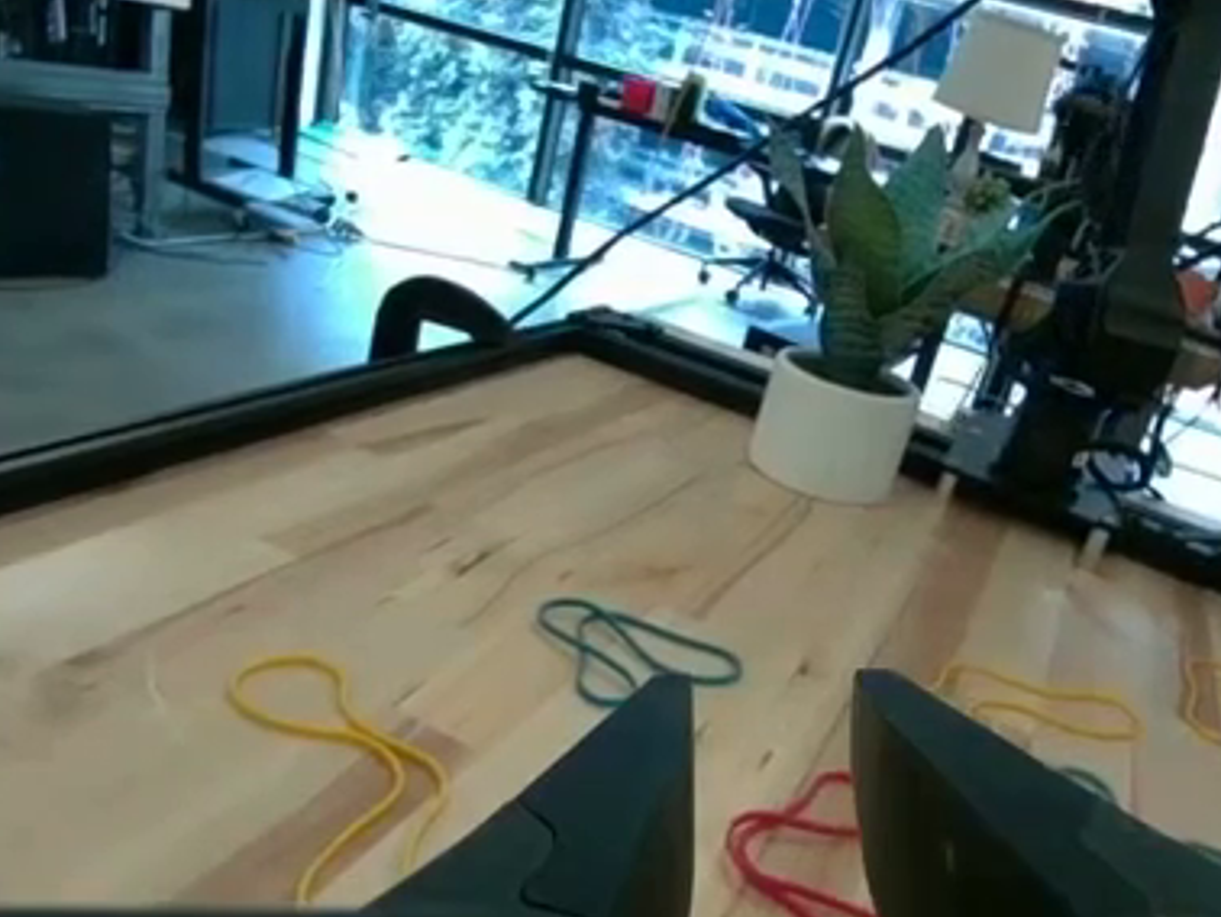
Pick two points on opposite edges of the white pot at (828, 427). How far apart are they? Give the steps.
Real span ~ 9.6 cm
Edges: (763, 407), (904, 454)
Apparent span = sqrt((904 - 763)**2 + (454 - 407)**2) = 149 px
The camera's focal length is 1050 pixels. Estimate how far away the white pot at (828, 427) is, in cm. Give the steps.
Distance = focal length * real span / apparent span = 1050 * 9.6 / 149 = 67.7 cm
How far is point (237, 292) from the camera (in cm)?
351.8
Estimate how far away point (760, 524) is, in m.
0.61
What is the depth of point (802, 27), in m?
3.74
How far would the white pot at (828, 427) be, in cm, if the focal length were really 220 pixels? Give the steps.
Distance = focal length * real span / apparent span = 220 * 9.6 / 149 = 14.2 cm
